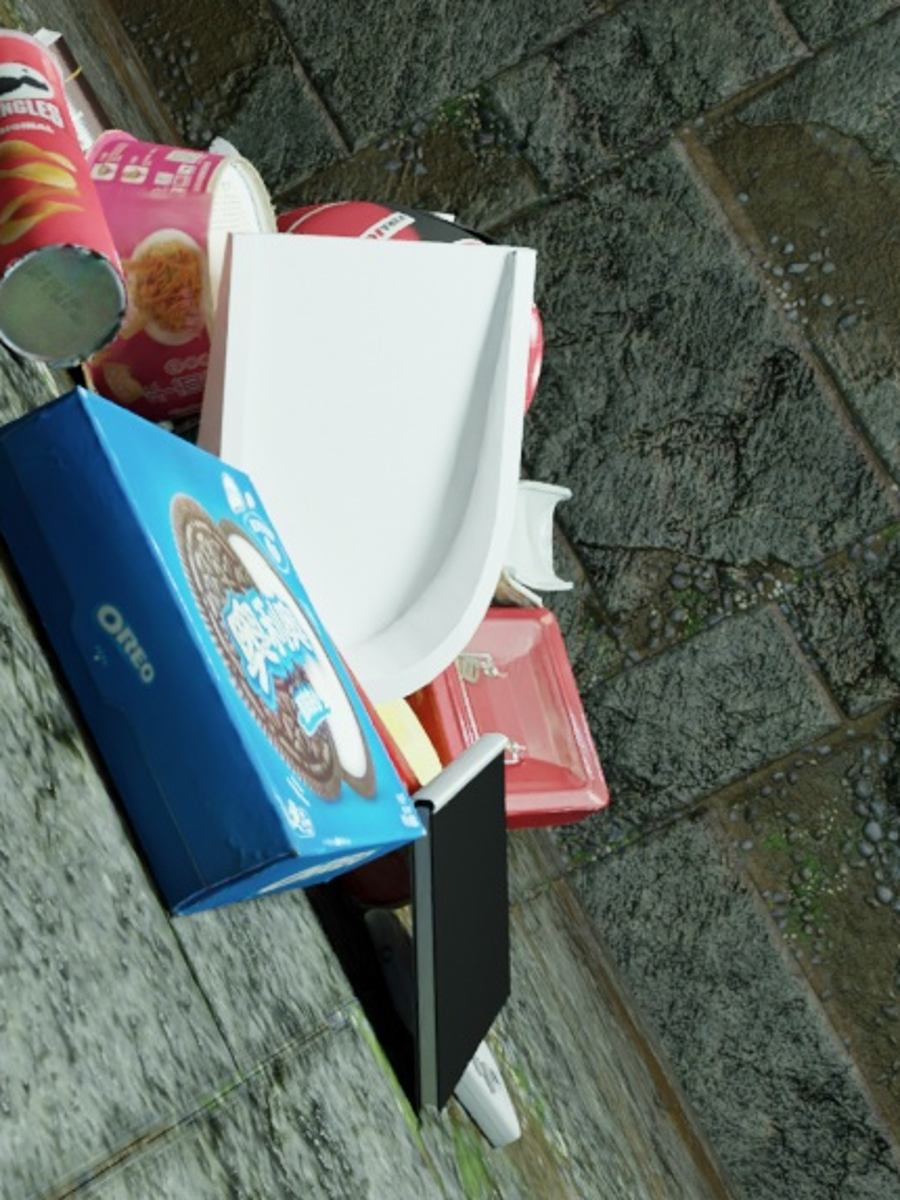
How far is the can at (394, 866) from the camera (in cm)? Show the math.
Opposite edges: (376, 707), (351, 901)
Actual size across the view ≈ 10.0 cm
Size in the image = sqrt((376 - 351)^2 + (901 - 707)^2) = 196 px
Focal length ≈ 1920 px
Depth = focal length * actual size / size in the image = 1920 * 10.0 / 196 = 98.0 cm
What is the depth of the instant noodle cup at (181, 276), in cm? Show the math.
Opposite edges: (172, 146), (168, 422)
Actual size across the view ≈ 15.9 cm
Size in the image = sqrt((172 - 168)^2 + (422 - 146)^2) = 276 px
Depth = focal length * actual size / size in the image = 1920 * 15.9 / 276 = 110.6 cm
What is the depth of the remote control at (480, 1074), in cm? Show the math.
Opposite edges: (368, 911), (515, 1142)
Actual size across the view ≈ 15.0 cm
Size in the image = sqrt((515 - 368)^2 + (1142 - 911)^2) = 274 px
Depth = focal length * actual size / size in the image = 1920 * 15.0 / 274 = 105.1 cm
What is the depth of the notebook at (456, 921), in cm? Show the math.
Opposite edges: (451, 761), (451, 1096)
Actual size across the view ≈ 17.5 cm
Size in the image = 1096 - 761 = 335 px
Depth = focal length * actual size / size in the image = 1920 * 17.5 / 335 = 100.3 cm
